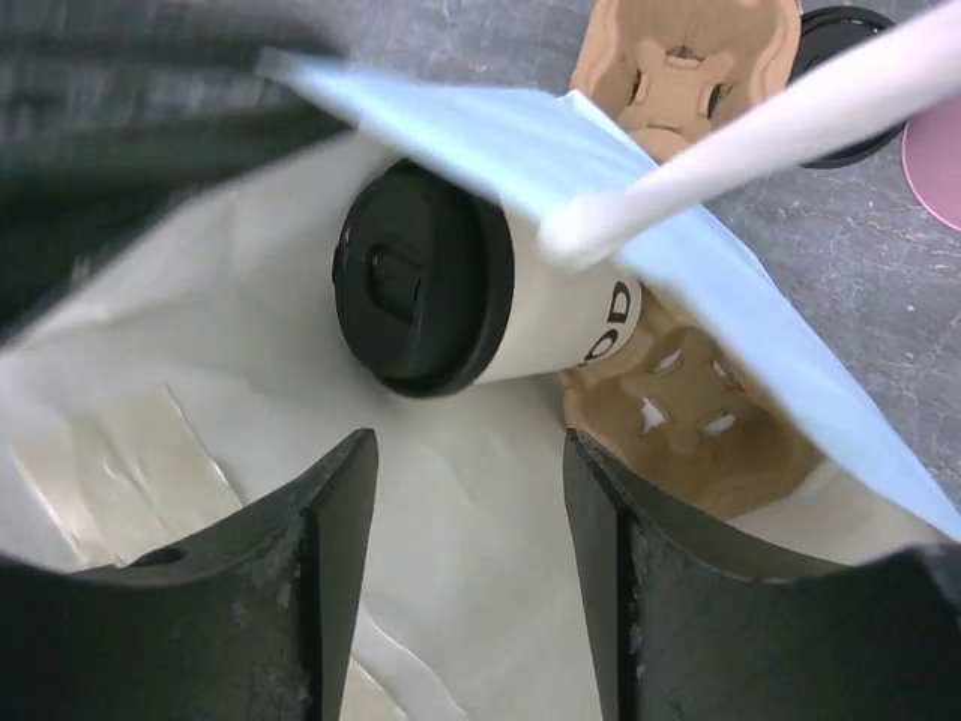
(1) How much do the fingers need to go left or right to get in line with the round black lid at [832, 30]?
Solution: 20.0 cm to the right
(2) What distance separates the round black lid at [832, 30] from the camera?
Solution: 32.1 cm
